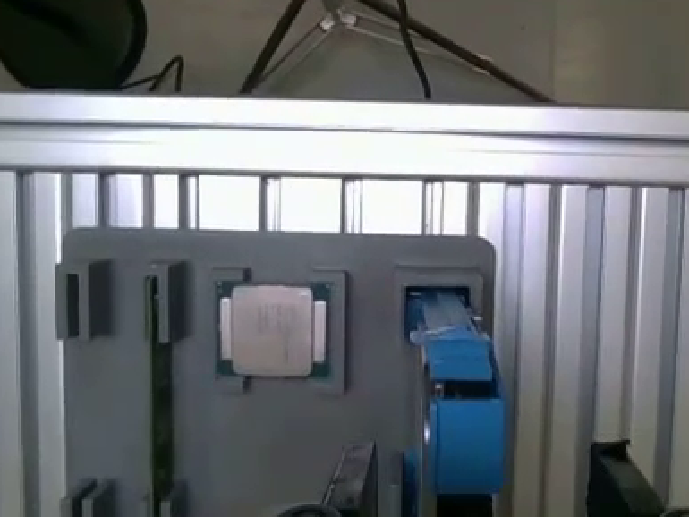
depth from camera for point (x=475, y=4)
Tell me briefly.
Depth: 1124 mm.
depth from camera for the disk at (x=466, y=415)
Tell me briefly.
Depth: 188 mm.
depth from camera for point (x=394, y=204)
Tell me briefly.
Depth: 345 mm.
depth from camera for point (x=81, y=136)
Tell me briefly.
Depth: 359 mm.
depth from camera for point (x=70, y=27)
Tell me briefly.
Depth: 1178 mm.
